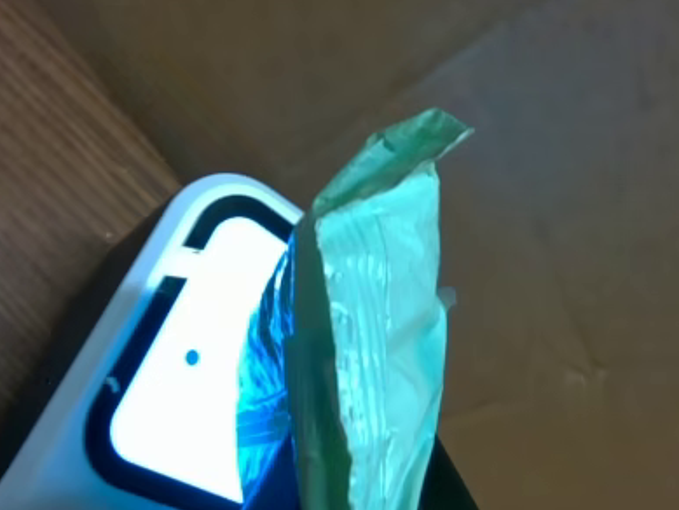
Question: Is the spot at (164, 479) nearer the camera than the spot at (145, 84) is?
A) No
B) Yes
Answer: B

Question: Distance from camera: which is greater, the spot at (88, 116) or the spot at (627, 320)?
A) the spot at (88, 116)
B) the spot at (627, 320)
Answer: A

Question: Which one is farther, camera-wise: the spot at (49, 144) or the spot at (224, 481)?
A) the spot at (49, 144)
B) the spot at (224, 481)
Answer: A

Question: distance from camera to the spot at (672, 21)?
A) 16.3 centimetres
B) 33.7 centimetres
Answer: A

